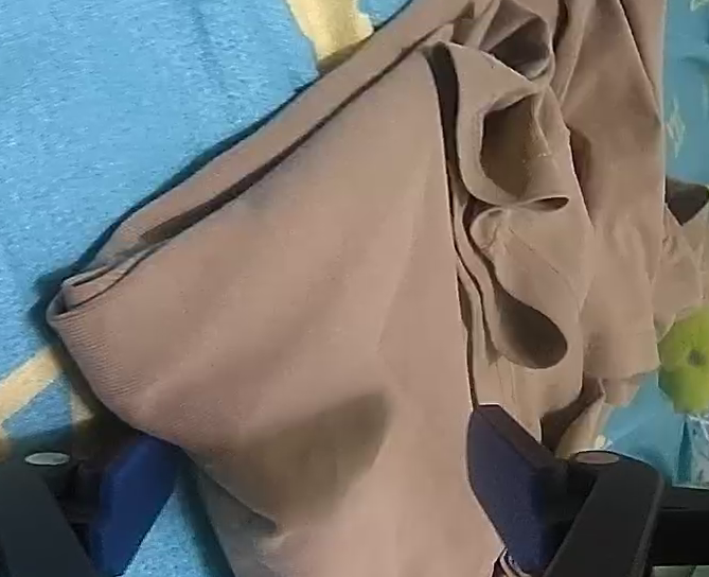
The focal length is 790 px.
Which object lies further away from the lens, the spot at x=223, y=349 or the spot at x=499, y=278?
the spot at x=499, y=278
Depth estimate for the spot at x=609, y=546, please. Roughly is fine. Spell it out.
eight centimetres
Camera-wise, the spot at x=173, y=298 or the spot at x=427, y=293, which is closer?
the spot at x=173, y=298
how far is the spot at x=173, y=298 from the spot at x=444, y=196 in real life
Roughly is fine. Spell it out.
nine centimetres
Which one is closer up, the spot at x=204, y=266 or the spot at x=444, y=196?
the spot at x=204, y=266
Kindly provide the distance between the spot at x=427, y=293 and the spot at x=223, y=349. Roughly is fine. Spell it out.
seven centimetres
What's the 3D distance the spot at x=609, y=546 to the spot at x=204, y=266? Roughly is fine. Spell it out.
nine centimetres
